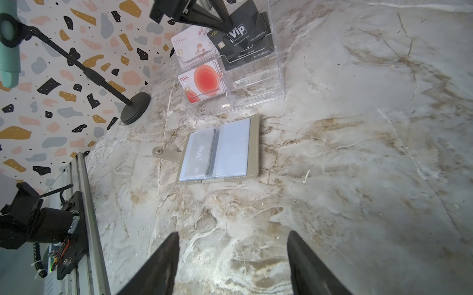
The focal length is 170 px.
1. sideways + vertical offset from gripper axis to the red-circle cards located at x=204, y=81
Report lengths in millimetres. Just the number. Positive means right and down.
[-58, -49]
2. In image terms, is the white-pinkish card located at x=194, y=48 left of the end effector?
yes
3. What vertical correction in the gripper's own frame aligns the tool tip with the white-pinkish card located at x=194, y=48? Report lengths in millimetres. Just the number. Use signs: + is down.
-103
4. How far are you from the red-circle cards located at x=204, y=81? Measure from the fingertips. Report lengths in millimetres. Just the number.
289
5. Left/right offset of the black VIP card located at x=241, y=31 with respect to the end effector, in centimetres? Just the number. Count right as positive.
+1.1
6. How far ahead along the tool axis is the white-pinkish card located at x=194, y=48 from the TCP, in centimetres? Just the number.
30.4
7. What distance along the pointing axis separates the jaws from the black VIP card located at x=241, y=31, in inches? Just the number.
9.6
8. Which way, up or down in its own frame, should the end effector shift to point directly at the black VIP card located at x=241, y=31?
up
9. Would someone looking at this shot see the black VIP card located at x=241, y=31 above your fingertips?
yes
